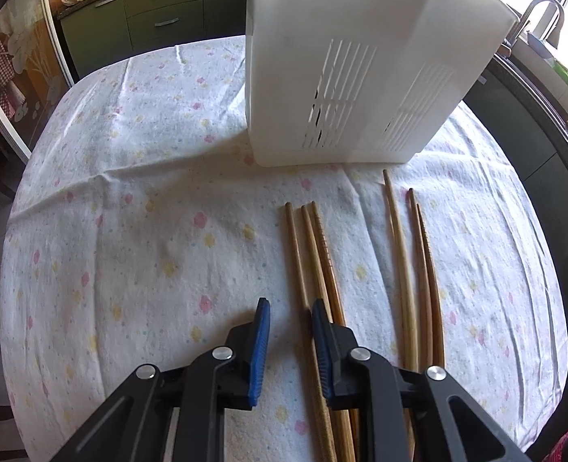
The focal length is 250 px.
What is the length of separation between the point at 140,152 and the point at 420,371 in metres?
0.242

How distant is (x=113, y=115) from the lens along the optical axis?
0.178 metres

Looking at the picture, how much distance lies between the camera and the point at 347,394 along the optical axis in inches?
2.35

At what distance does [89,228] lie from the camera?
0.131 meters

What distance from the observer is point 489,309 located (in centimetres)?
14.0

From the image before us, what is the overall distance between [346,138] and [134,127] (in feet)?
0.563

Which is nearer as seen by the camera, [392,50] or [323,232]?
[392,50]

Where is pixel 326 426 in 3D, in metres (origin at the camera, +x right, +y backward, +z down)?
(0.022, -0.100, 0.101)

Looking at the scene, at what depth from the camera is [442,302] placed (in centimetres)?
13.9

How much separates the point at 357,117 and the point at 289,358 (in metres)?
0.138

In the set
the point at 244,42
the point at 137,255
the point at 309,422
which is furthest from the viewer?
the point at 244,42

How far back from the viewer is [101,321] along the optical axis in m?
0.109

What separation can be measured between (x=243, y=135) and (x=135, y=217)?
96 mm

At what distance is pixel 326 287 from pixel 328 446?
0.300ft

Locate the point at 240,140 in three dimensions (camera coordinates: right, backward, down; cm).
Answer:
(-3.2, -17.4, -6.7)

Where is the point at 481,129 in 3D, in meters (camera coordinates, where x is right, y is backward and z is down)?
(0.279, -0.252, -0.151)

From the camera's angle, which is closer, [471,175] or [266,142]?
[266,142]

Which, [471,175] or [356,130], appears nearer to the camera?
[356,130]

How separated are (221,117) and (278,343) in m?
0.170

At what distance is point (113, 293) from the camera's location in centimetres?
11.7

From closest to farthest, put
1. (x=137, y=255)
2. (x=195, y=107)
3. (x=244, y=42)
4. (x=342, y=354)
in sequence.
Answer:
(x=342, y=354) < (x=137, y=255) < (x=195, y=107) < (x=244, y=42)

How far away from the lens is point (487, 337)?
0.130 meters

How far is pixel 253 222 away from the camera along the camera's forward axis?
0.146 meters
